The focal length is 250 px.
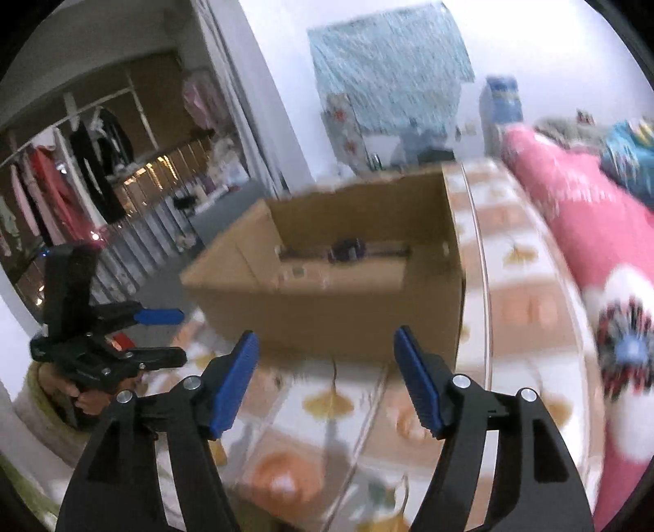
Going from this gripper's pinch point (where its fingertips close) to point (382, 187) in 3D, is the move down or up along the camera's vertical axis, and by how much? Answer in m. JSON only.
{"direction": "up", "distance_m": 0.151}

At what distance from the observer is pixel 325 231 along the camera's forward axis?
16.14 inches

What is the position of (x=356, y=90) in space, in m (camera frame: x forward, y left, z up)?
(1.713, -0.274, 1.521)

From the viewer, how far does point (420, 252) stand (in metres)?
0.338

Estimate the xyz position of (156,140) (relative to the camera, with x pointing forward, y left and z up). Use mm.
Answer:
(1957, 1772, 1374)

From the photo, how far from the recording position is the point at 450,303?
0.470ft

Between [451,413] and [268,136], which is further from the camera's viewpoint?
[268,136]

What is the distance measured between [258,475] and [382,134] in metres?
2.261

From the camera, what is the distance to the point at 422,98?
5.048 ft

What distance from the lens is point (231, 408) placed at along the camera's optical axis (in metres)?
0.074

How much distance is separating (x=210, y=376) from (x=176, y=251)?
2670 millimetres

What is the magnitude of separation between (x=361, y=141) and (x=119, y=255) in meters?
2.444

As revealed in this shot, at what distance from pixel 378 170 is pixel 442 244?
1953mm

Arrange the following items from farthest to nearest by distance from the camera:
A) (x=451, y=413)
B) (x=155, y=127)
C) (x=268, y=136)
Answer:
(x=155, y=127)
(x=268, y=136)
(x=451, y=413)

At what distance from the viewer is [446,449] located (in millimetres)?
48

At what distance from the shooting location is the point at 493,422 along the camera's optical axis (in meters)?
0.056

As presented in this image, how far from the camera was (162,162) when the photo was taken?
2.037m

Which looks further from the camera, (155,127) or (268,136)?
(155,127)

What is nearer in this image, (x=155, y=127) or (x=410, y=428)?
(x=410, y=428)

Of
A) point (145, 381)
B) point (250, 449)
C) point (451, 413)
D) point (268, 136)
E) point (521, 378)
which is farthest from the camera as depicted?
point (268, 136)

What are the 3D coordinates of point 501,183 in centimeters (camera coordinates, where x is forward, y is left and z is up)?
(39.1, -35.6, 17.4)

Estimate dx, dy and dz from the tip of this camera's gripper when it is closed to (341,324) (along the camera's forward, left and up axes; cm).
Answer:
(6.6, -1.2, -0.6)

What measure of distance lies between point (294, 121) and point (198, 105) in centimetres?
113.6

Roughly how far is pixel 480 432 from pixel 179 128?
310.3cm

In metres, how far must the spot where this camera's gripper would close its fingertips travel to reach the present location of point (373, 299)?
0.049

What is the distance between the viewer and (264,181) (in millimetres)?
1887

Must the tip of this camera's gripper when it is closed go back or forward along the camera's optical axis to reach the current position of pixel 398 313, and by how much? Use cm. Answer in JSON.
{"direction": "forward", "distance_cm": 3.5}
